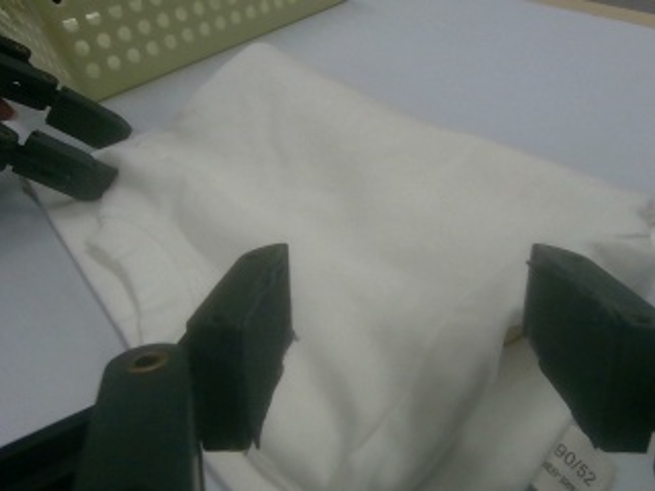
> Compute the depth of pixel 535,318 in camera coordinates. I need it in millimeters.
89mm
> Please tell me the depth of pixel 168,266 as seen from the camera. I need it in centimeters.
21.1cm
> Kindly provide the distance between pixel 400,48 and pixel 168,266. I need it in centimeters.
25.6cm
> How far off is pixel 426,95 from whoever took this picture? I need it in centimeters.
29.5cm
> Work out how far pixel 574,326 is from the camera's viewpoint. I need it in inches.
3.0in
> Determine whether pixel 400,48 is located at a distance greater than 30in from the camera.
nope
